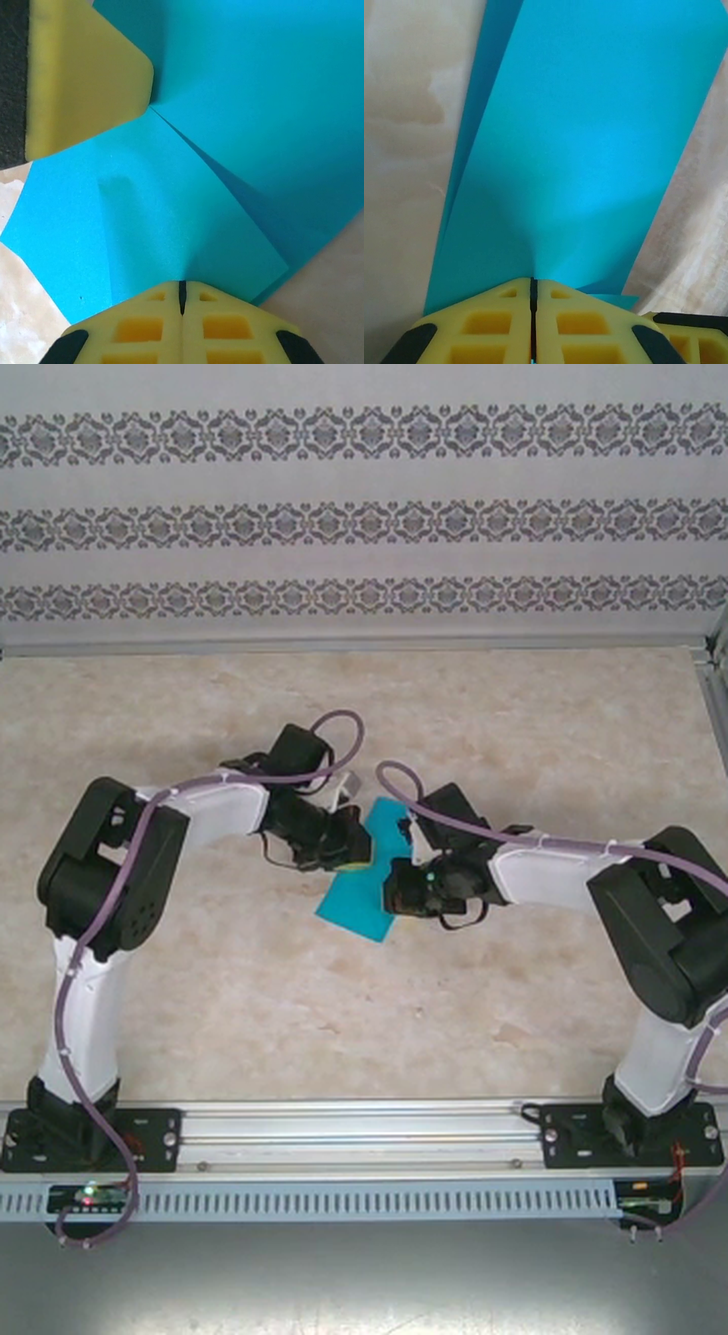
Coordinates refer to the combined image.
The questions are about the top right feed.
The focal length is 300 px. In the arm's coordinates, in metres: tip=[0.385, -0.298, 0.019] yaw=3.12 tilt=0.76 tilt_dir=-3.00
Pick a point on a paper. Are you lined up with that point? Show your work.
Paper: pixel (582, 137)
Where the gripper would land if lowered vertically: (528, 288)
Gap right in the picture ≈ 0.018 m
Gap up in the picture ≈ 0.047 m
Picture right, in the arm's axes = (cos(yaw), sin(yaw)) = (cos(3.12), sin(3.12)) = (-1.000, 0.022)
Picture up, in the arm's axes = (-sin(yaw), cos(yaw)) = (-0.022, -1.000)
Move = gap right × picture right + gap up × picture up = 0.018 × (-1.000, 0.022) + 0.047 × (-0.022, -1.000) = (-0.019, -0.047) m
Goal = tip + move = (0.385, -0.298) + (-0.019, -0.047) = (0.366, -0.345) m
Distance to move = √((-0.019)² + (-0.047)²) = 0.051 m
Lined up (within 0.02 m)? 0.051 ≥ 0.02, so no
